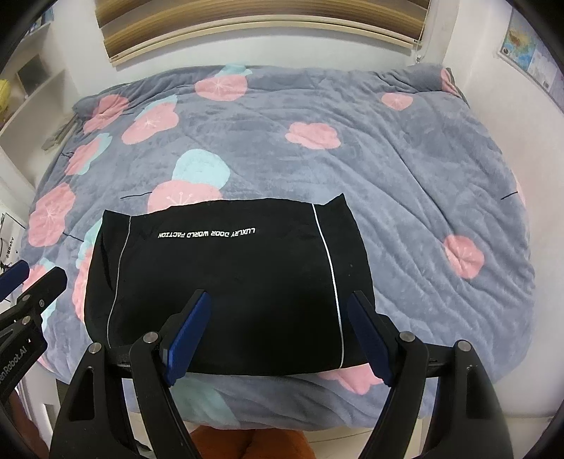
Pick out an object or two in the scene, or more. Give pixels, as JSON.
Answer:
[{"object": "wall map", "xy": [528, 46]}]

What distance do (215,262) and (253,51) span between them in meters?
0.844

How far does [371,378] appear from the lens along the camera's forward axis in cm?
28.4

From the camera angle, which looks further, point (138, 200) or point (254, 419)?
point (138, 200)

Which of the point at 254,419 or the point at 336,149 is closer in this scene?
the point at 254,419

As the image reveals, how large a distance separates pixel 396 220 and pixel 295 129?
0.356 meters

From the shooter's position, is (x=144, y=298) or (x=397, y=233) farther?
(x=397, y=233)

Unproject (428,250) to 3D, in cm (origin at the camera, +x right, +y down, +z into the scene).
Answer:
(31.5, 3.1, 38.2)

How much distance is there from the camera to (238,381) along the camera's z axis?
0.271 meters

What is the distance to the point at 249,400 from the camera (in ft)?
0.845

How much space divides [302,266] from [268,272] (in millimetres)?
50

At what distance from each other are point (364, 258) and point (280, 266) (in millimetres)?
128

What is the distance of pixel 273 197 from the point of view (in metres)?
0.451

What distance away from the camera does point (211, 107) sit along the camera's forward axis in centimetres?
60.3

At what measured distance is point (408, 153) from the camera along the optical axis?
1.639ft

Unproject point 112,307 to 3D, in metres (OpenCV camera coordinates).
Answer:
(-0.284, 0.122, 0.274)

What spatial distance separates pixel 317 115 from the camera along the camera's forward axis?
579 mm

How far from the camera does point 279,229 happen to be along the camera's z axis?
33.4 centimetres
